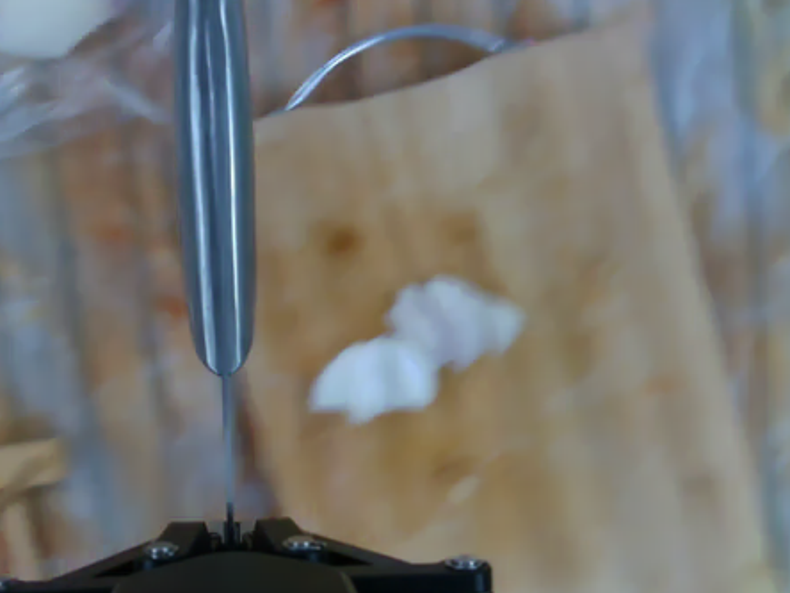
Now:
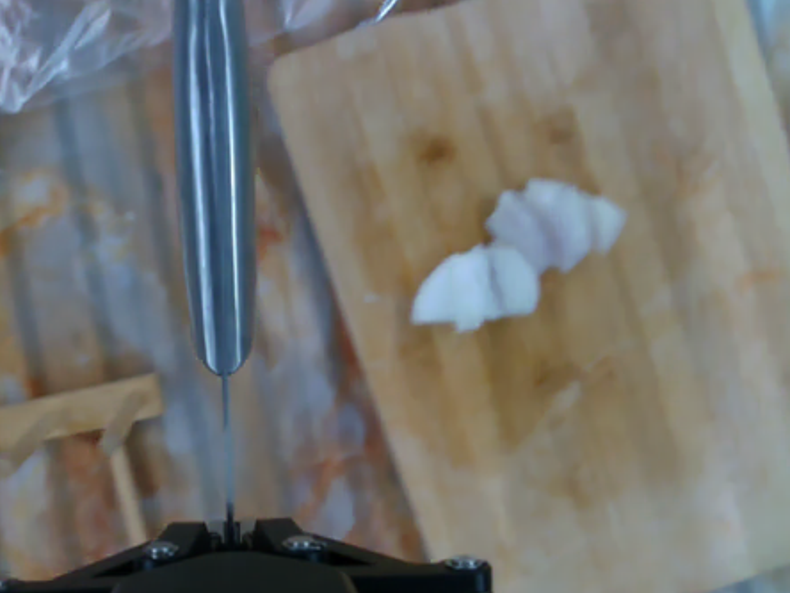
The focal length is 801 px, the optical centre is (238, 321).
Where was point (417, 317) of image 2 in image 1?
[315, 403]
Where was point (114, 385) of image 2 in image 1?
[17, 447]
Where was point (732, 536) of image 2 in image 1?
out of view
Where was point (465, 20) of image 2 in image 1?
[376, 115]
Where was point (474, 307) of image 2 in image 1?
[370, 396]
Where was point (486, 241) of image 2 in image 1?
[387, 333]
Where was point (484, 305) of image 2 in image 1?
[381, 395]
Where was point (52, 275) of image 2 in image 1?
out of view
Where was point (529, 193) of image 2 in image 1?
[429, 289]
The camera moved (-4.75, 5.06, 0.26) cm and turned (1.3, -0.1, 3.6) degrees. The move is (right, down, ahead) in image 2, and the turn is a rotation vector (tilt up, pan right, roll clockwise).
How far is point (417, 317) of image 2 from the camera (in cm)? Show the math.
In image 1: (315, 403)
Lens distortion: small
Without the rotation = (315, 403) rotated by (-1.3, 0.1, -3.6) degrees = (322, 416)
Disparity in y = 416 - 317 = 99 px
Pixels from centre = 416 - 321 = 95 px
Depth = (focal length * move down - pixels from centre * move ahead) / disparity = (801 * 5.06 - 95 * 0.26) / 99 = (4053.06 - 24.7) / 99 = 4028.36 / 99 = 40.7 cm
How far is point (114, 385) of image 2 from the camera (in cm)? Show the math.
In image 1: (17, 447)
Lens distortion: small
Without the rotation = (17, 447) rotated by (-1.3, 0.1, -3.6) degrees = (27, 479)
Disparity in y = 479 - 385 = 94 px
Pixels from centre = 479 - 321 = 158 px
Depth = (focal length * move down - pixels from centre * move ahead) / disparity = (801 * 5.06 - 158 * 0.26) / 94 = (4053.06 - 41.08) / 94 = 4011.98 / 94 = 42.7 cm
